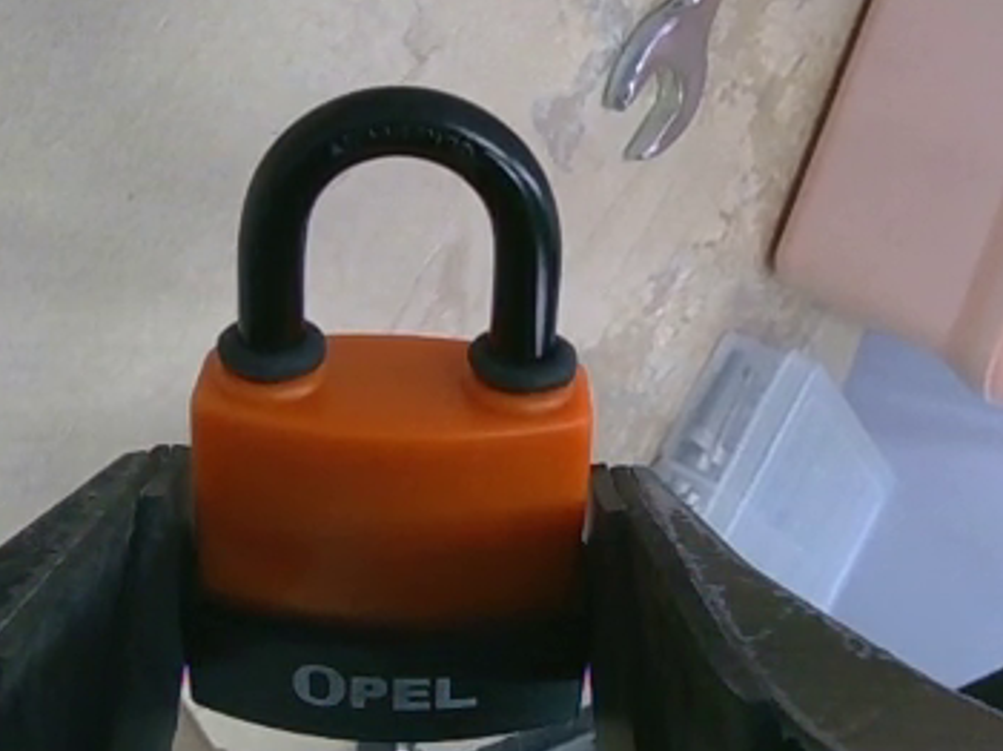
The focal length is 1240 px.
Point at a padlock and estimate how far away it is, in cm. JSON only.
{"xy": [391, 445], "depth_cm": 12.2}
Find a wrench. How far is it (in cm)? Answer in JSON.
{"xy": [663, 55], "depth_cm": 41.0}
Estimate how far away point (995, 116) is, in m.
0.476
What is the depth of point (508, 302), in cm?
12.4
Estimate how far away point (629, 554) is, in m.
0.111
